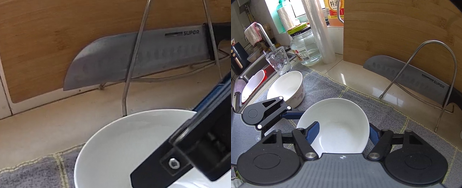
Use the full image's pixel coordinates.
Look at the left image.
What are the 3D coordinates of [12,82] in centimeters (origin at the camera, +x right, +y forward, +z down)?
(-10.1, 24.6, -1.4)

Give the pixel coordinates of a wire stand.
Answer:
(139, 38)

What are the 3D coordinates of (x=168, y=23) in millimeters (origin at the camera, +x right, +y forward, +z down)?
(58, 292, -82)

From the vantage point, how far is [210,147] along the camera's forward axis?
0.078 metres

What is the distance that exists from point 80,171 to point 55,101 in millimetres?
219

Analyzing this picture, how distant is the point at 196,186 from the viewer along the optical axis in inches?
6.98

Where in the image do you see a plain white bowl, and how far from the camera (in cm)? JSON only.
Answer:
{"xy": [112, 183], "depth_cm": 17.2}

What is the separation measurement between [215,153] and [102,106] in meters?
0.256

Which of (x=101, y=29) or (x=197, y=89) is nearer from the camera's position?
(x=101, y=29)

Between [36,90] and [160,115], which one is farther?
[36,90]

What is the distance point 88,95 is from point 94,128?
8.1 cm

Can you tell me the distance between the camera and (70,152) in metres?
0.254

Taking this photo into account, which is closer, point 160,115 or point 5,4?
point 160,115

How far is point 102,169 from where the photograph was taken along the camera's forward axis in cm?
17.3

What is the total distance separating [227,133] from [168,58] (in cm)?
22.6

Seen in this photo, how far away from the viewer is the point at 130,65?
0.921 ft

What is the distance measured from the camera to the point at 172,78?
0.367m

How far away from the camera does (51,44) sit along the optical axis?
255mm

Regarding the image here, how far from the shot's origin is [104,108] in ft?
1.062
